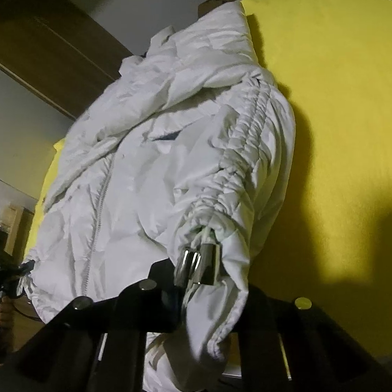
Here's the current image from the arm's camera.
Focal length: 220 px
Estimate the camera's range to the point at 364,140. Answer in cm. 13.5 centimeters
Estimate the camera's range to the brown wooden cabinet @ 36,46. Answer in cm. 75.7 centimeters
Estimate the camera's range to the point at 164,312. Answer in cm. 7.9 centimeters
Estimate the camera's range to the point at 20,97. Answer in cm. 68.6 centimeters
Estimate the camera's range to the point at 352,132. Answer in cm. 14.4 centimeters
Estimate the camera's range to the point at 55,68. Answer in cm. 88.6 centimeters
